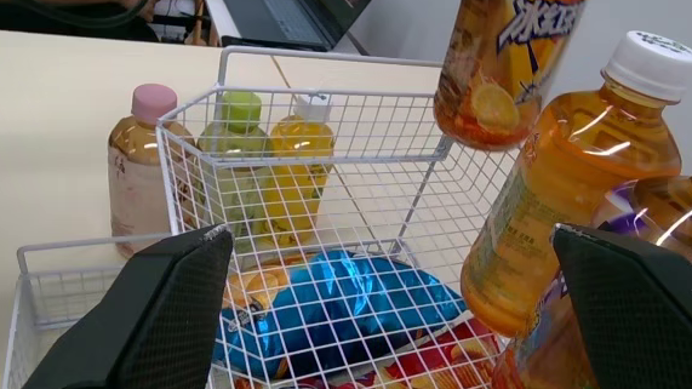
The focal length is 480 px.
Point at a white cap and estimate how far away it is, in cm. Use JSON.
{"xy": [650, 64], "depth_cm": 17.2}
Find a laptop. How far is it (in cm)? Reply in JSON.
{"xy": [310, 17], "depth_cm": 115.6}
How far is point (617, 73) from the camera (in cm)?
18.1
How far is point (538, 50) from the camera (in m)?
0.225
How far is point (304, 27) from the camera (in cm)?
109.7
